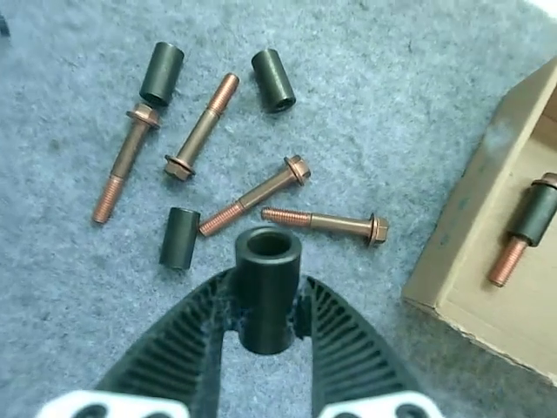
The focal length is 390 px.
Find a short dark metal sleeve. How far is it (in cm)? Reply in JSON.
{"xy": [277, 93], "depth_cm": 23.6}
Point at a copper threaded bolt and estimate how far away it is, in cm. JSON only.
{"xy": [297, 171], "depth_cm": 23.0}
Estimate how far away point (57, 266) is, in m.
0.233
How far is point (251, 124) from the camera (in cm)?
24.9
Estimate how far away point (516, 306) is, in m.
0.238
